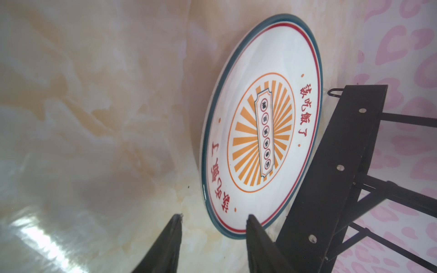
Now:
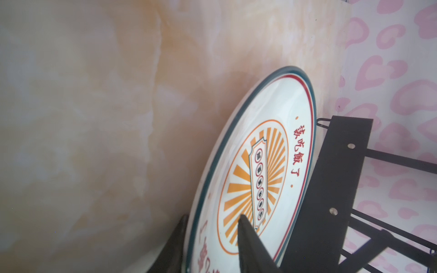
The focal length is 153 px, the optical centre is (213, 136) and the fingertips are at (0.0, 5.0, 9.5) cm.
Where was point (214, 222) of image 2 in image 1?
[224, 151]
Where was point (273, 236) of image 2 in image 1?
[280, 188]
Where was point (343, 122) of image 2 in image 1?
[355, 90]
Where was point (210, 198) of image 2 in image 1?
[219, 122]
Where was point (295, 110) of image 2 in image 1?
[300, 67]
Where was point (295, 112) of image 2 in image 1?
[300, 70]
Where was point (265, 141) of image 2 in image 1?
[270, 93]
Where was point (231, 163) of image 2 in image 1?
[238, 103]
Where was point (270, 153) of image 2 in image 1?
[275, 106]
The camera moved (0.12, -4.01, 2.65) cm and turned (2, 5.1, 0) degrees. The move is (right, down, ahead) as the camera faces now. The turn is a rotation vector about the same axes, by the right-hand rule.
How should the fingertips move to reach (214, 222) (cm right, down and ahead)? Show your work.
Match in image 1: (224, 151)
Lens distortion: small
Without the rotation = (224, 151) rotated by (-2, -5.1, 0) degrees = (210, 156)
Disparity in y = 156 − 222 = -66 px
Pixels from centre = 156 − 136 = 20 px
Depth = (focal length × move down − pixels from centre × move ahead) ÷ disparity = (153 × (-4.01) − 20 × 2.65) ÷ (-66) = (-613.53 − 53) ÷ (-66) = -666.53 ÷ (-66) = 10.1 cm
Right of the camera ≈ 0.1 cm
Down from the camera ≈ 5.4 cm
From the fingertips = (right, down, depth) − fingertips = (0.1, 5.4, 10.1) − (0.0, 5.0, 9.5) = (0.1, 0.4, 0.6) cm
Between the fingers? yes
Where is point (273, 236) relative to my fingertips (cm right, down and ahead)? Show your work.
Match in image 1: (280, 188)
Lens distortion: small
Without the rotation = (280, 188) rotated by (-2, -5.1, 0) degrees = (265, 192)
Disparity in y = 192 − 236 = -44 px
Pixels from centre = 192 − 136 = 56 px
Depth = (focal length × move down − pixels from centre × move ahead) ÷ disparity = (153 × (-4.01) − 56 × 2.65) ÷ (-44) = (-613.53 − 148.4) ÷ (-44) = -761.93 ÷ (-44) = 17.3 cm
Right of the camera ≈ 6.8 cm
Down from the camera ≈ 10.6 cm
From the fingertips = (right, down, depth) − fingertips = (6.8, 10.6, 17.3) − (0.0, 5.0, 9.5) = (6.8, 5.6, 7.8) cm
Between the fingers? no
